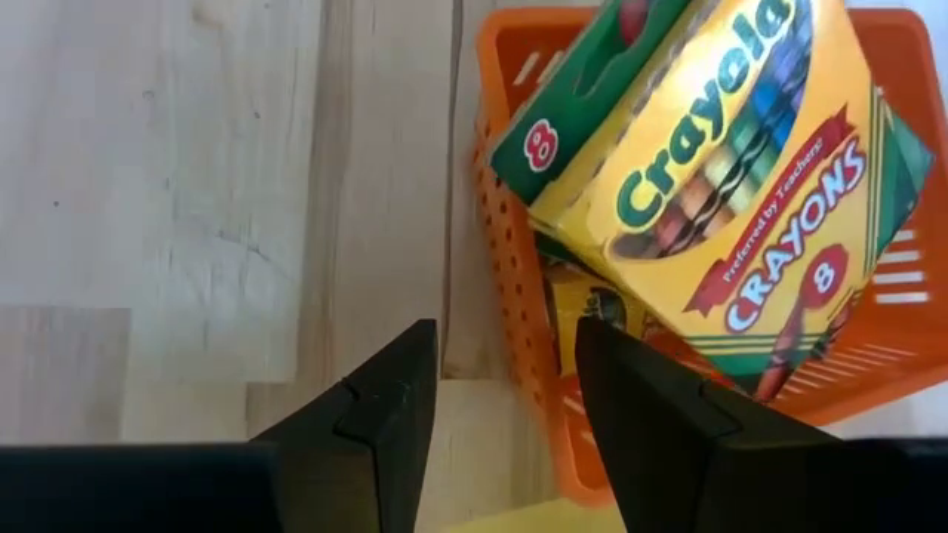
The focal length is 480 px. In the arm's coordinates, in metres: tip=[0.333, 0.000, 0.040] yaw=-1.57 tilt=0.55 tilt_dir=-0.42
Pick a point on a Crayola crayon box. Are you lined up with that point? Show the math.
Crayola crayon box: at (728, 208)
Going straight down, the gripper lands at: (465, 344)
Error right in the image ≈ 0.036 m
Error up in the image ≈ 0.029 m
Image right, in the arm's axes = (cos(yaw), sin(yaw)) = (cos(-1.57), sin(-1.57)) = (0.001, -1.000)
Image up, in the arm's axes = (-sin(yaw), cos(yaw)) = (1.000, 0.001)
Move = error right × image right + error up × image up = 0.036 × (0.001, -1.000) + 0.029 × (1.000, 0.001) = (0.029, -0.036) m
Goal = tip + move = (0.333, 0.000) + (0.029, -0.036) = (0.362, -0.036) m
Distance to move = √(0.029² + (-0.036)²) = 0.046 m
Lined up (within 0.02 m)? 0.046 ≥ 0.02, so no
